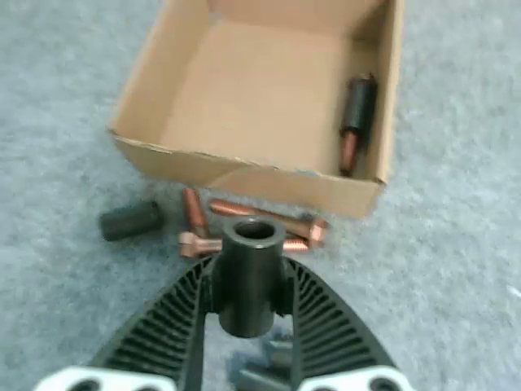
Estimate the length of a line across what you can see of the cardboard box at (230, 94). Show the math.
True size ~ 15.4 cm
Edges: (126, 85), (393, 110)
Apparent size = sqrt((393 - 126)**2 + (110 - 85)**2) = 268 px
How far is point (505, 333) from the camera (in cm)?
20.2
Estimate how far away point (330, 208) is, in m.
0.229
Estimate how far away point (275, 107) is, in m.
0.271
